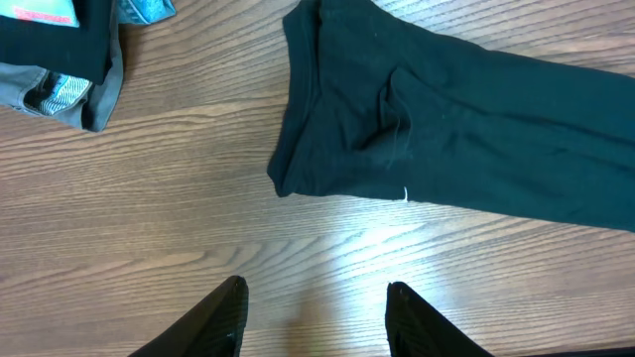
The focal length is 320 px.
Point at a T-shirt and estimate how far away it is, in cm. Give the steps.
Position in the image: (431, 119)
Edge pixels: (450, 204), (466, 41)
Span in the image = √((466 - 450)² + (204 - 41)²) = 164 px
True span ≈ 16.0 cm
Depth = focal length × true span / span in the image = 320 × 16.0 / 164 = 31.2 cm
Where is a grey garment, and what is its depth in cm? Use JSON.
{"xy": [50, 94], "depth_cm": 27.2}
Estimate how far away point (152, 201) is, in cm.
35.8
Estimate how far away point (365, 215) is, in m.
0.352
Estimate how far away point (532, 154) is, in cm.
32.1
